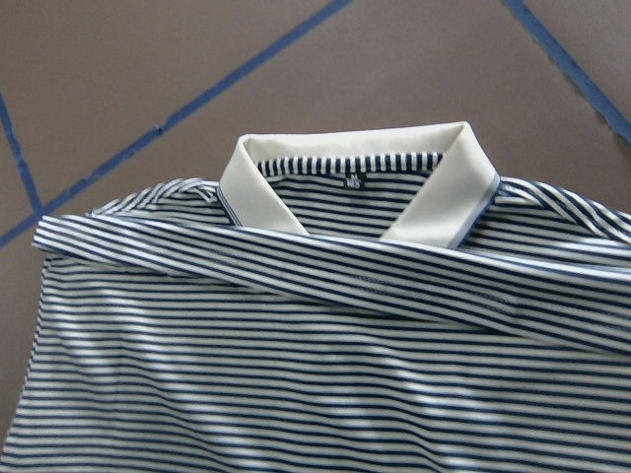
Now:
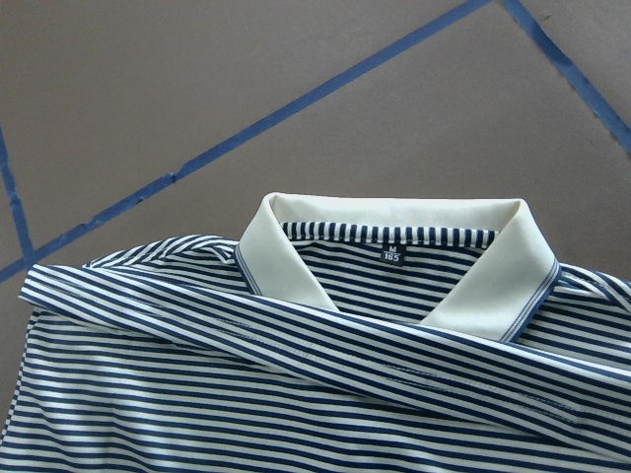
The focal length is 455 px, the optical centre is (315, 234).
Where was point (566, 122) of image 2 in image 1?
[508, 49]
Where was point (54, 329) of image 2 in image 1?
[65, 272]
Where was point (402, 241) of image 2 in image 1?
[362, 169]
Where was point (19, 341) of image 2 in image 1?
[36, 284]
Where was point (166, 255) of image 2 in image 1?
[157, 200]
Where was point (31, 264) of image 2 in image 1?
[40, 217]
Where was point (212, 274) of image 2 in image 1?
[199, 213]
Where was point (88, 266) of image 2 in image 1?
[90, 214]
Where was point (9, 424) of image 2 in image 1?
[34, 354]
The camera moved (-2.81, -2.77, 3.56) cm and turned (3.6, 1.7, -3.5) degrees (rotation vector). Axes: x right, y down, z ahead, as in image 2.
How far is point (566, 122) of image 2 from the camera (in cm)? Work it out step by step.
In image 1: (508, 49)
Lens distortion: small
Without the rotation = (508, 49) rotated by (-3.6, -1.7, 3.5) degrees = (498, 95)
Parallax in x = 498 - 566 = -68 px
Pixels from centre = 498 - 315 = 183 px
Depth = (focal length · move right - pixels from centre · move ahead) / parallax = (455 · (-2.81) - 183 · 3.56) / (-68) = (-1278.55 - 651.48) / (-68) = -1930.03 / (-68) = 28.4 cm
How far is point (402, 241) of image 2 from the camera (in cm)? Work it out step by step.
In image 1: (362, 169)
Lens distortion: small
Without the rotation = (362, 169) rotated by (-3.6, -1.7, 3.5) degrees = (351, 201)
Parallax in x = 351 - 402 = -51 px
Pixels from centre = 351 - 315 = 36 px
Depth = (focal length · move right - pixels from centre · move ahead) / parallax = (455 · (-2.81) - 36 · 3.56) / (-51) = (-1278.55 - 128.16) / (-51) = -1406.71 / (-51) = 27.6 cm
